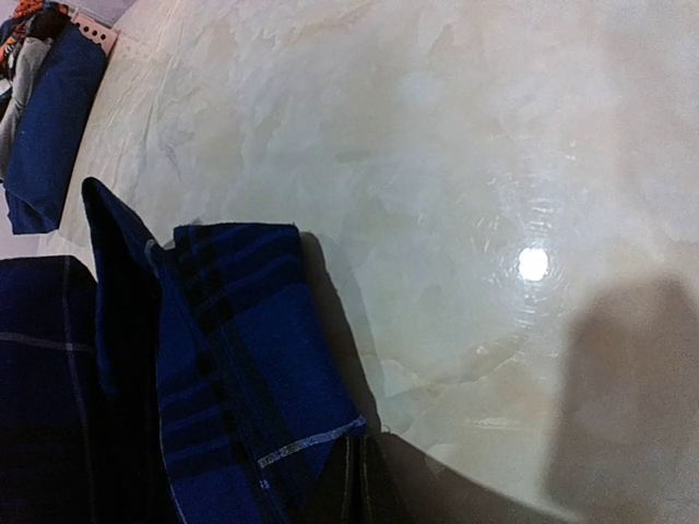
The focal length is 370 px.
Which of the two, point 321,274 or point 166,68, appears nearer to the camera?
point 321,274

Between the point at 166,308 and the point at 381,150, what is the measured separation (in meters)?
0.111

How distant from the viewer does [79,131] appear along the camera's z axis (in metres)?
0.389

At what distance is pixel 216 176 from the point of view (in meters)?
0.164

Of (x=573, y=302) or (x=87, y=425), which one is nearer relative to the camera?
(x=573, y=302)

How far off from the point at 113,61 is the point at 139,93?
0.722ft

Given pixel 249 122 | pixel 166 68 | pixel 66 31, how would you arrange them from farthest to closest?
pixel 66 31, pixel 166 68, pixel 249 122

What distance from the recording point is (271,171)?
0.462ft

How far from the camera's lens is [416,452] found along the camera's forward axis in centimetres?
9.1

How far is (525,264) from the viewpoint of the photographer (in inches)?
3.29

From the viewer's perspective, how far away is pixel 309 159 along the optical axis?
130 millimetres

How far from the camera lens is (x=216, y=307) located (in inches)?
5.11

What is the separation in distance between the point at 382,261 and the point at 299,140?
0.198ft

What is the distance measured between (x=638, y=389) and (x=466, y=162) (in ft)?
0.238

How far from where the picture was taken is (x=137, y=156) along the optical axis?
0.235 m

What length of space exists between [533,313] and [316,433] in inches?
2.81

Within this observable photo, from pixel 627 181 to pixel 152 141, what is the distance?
261 mm

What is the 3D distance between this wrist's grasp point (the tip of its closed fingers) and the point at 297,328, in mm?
43

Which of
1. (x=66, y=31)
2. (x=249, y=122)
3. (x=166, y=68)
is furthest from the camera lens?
(x=66, y=31)

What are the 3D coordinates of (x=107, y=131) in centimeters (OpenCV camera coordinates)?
(-24.9, -13.2, 31.0)

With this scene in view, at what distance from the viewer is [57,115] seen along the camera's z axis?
0.360 metres

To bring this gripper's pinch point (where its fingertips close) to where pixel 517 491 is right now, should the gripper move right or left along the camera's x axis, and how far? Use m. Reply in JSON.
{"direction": "right", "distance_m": 0.040}

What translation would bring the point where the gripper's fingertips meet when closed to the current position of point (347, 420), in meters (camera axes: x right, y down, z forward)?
(-0.002, -0.007, 0.007)

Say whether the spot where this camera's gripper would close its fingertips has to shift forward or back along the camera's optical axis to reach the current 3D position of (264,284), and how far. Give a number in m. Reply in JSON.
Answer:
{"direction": "forward", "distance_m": 0.030}

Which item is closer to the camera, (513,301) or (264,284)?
(513,301)

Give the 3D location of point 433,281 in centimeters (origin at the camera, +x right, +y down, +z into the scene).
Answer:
(2.2, 0.5, 9.7)

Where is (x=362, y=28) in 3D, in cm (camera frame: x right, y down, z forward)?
(0.4, -9.1, 12.7)
